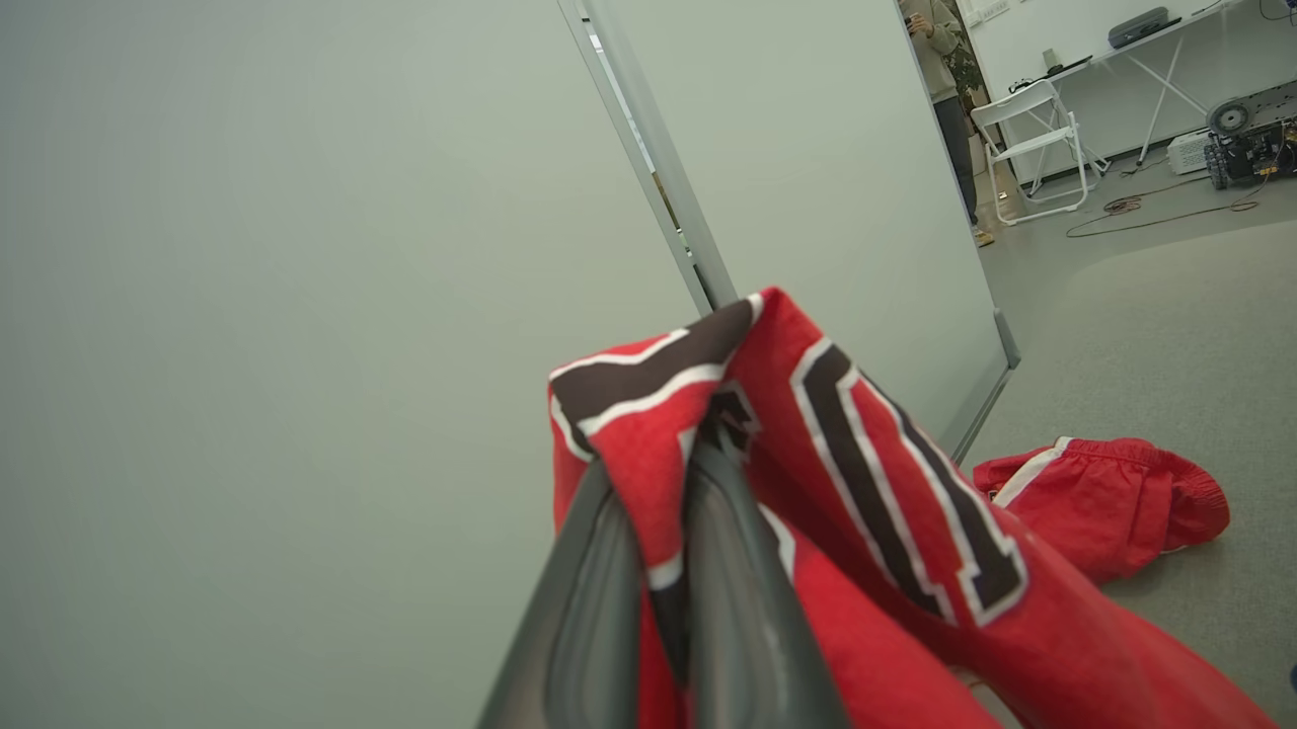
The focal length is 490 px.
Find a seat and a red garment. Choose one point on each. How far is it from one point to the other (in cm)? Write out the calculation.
Seat: pixel (1019, 104), depth ≈ 261.2 cm
Red garment: pixel (1115, 499), depth ≈ 40.0 cm
Offset in the image plane ≈ 218.8 cm
Depth offset = 261.2 − 40.0 = 221.2 cm
Distance = √(offset in the image plane² + depth offset²) = √(218.8² + 221.2²) = 311.1 cm
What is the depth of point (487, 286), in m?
0.543
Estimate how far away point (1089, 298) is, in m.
0.902
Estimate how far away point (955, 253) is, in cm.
126.5
